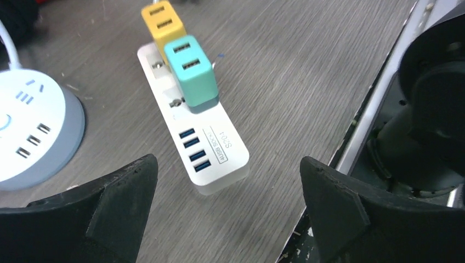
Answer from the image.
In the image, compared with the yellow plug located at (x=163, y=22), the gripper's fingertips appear lower.
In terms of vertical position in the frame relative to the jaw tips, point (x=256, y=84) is further up.
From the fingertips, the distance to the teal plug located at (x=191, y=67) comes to 0.070 m.
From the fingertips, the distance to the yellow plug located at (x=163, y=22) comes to 0.122 m.
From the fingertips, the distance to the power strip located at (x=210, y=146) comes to 0.038 m.
